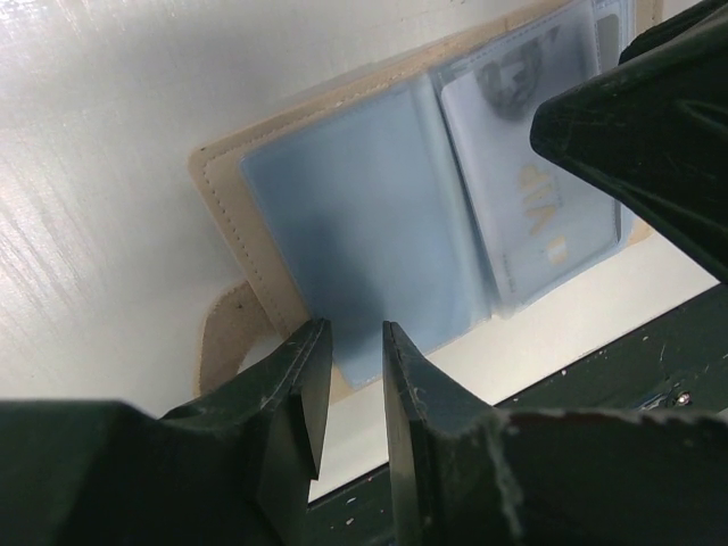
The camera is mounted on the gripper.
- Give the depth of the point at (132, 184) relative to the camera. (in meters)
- ~0.112 m.
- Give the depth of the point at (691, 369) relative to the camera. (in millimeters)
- ~276 mm.
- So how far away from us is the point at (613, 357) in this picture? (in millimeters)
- ~237 mm.
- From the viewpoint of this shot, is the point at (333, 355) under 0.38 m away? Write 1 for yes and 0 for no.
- 1
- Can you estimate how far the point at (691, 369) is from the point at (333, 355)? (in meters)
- ~0.247 m.
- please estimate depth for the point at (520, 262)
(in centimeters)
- ~16.6 cm.
